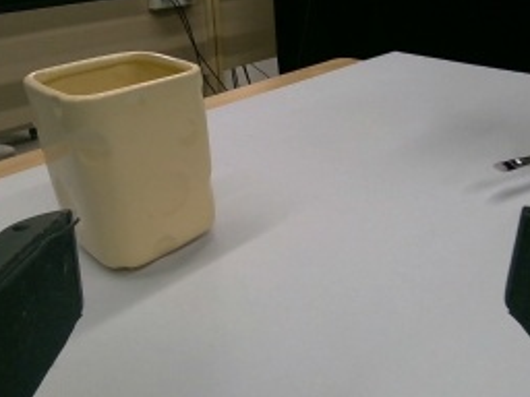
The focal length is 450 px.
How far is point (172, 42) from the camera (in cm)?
165.8
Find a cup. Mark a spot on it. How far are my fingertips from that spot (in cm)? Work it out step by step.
Where the fingertips would meet: at (283, 228), depth ~ 11.4 cm
Cup: at (125, 158), depth ~ 23.3 cm
Forward = object depth - fingertip depth = 23.3 - 11.4 = 11.9 cm
Right of the fingertips ~ -7.2 cm
Down from the fingertips ~ -2.9 cm
Total distance = sqrt(forward**2 + right**2 + down**2) = sqrt(11.9**2 + (-7.2)**2 + (-2.9)**2) = 14.2 cm
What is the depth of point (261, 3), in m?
1.865
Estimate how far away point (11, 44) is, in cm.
130.3
